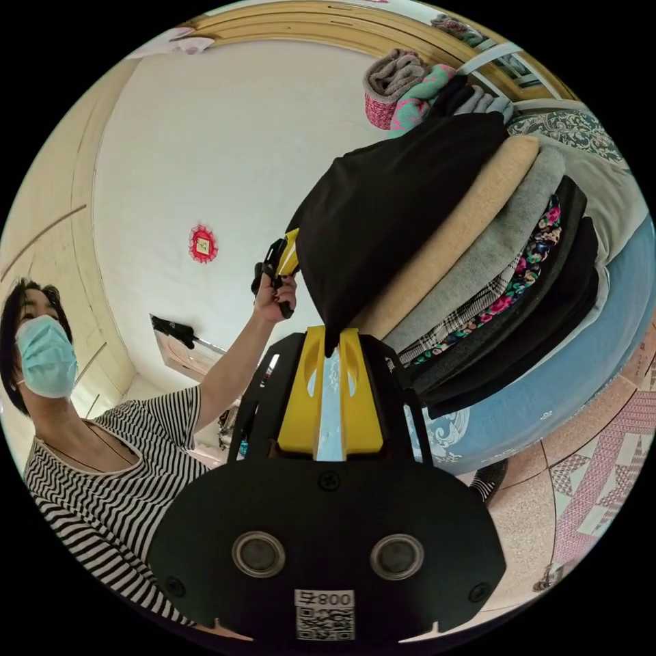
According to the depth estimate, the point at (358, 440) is 0.061 m from the camera.
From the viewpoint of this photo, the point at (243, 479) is 0.043 m away.
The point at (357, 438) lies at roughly 0.062 m from the camera.
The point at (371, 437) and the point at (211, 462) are 4.138 m apart.
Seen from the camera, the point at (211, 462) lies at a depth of 2.659 m.
